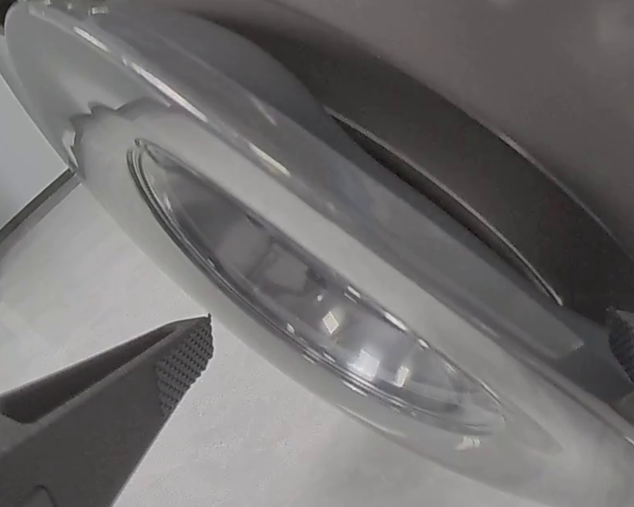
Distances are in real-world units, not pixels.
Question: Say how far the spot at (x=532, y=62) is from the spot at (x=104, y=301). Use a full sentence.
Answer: The real-world distance between the spot at (x=532, y=62) and the spot at (x=104, y=301) is approximately 178.6 cm.

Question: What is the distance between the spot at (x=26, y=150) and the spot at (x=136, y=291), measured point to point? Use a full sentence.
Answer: Going straight from the spot at (x=26, y=150) to the spot at (x=136, y=291) covers 243.9 cm.

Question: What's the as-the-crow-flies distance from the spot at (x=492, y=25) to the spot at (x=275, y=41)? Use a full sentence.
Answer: The spot at (x=492, y=25) and the spot at (x=275, y=41) sit about 7.1 cm from each other.

